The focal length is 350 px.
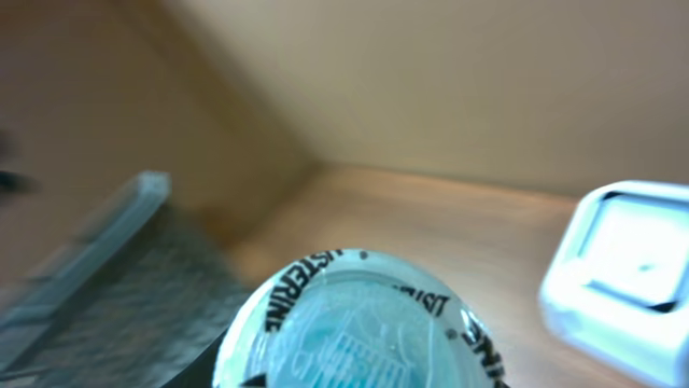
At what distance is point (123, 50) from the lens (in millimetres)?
755

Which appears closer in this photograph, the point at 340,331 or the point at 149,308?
the point at 340,331

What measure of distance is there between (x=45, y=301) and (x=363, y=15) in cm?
46.3

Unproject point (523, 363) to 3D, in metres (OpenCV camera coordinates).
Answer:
(0.164, 0.153, 0.311)

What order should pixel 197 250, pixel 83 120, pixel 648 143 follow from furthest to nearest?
pixel 83 120
pixel 197 250
pixel 648 143

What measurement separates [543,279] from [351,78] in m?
0.380

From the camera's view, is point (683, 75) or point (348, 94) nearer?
point (683, 75)

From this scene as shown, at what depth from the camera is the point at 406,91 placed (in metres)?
0.477

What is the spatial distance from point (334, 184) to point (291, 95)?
217 millimetres

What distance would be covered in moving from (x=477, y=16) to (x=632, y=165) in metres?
0.201

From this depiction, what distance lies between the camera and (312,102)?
0.708 meters

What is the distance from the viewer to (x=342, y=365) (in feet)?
0.226

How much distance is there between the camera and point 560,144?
0.363 metres

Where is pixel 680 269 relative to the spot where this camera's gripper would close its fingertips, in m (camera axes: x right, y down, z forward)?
(0.226, 0.016, 0.135)

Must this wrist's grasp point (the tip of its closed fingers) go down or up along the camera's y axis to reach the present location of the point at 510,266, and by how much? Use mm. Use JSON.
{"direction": "down", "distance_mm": 47}

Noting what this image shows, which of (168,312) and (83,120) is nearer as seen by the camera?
(168,312)

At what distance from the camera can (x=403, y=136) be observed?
0.567m

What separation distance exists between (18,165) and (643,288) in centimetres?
98.2

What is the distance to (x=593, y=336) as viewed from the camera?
10.46 inches

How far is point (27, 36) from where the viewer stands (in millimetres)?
681

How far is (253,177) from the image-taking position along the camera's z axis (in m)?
0.930

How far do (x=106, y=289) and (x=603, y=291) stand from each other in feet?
1.545

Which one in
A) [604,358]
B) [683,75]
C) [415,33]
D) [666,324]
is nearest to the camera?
[666,324]

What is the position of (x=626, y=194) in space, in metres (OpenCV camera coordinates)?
(0.223, 0.001, 0.271)

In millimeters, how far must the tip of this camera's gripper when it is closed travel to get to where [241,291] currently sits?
492

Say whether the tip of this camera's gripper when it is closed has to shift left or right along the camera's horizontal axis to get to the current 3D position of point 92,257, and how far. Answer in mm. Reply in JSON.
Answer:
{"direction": "left", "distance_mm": 257}

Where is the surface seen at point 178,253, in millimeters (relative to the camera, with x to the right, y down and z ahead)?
(-207, 77, 442)
